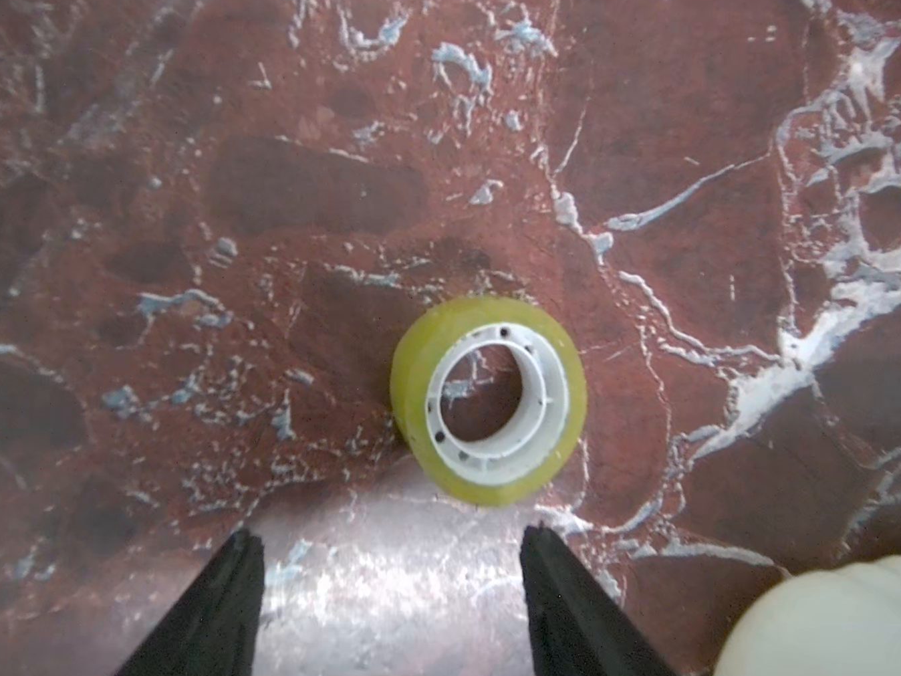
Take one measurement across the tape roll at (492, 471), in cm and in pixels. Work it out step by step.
Actual size ≈ 4.5 cm
Edge pixels: (408, 444), (573, 346)
Size in pixels = √((573 − 408)² + (444 − 346)²) = 192 px
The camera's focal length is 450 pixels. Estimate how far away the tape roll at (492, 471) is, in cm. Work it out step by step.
Distance from the camera = focal length × actual size / size in pixels = 450 × 4.5 / 192 = 10.5 cm
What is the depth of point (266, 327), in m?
0.11
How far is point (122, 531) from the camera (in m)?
0.10
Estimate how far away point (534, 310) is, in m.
0.10
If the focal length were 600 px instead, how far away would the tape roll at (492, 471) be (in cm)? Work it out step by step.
Distance from the camera = focal length × actual size / size in pixels = 600 × 4.5 / 192 = 14.1 cm
